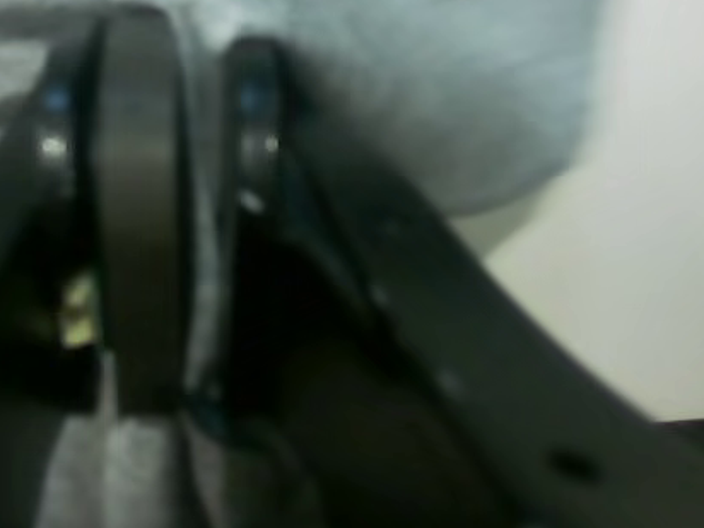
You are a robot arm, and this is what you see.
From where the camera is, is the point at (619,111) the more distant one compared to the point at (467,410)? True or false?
true
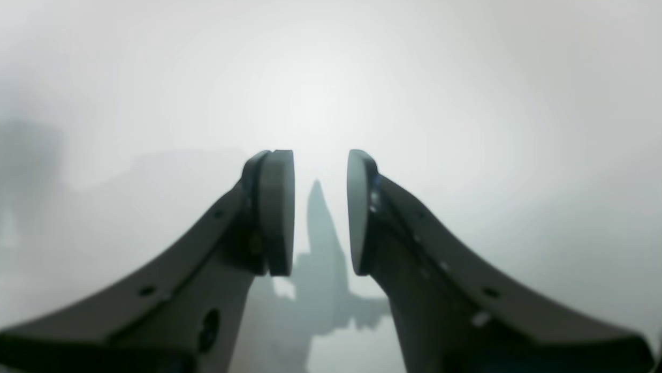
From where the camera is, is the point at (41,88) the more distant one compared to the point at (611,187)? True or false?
false
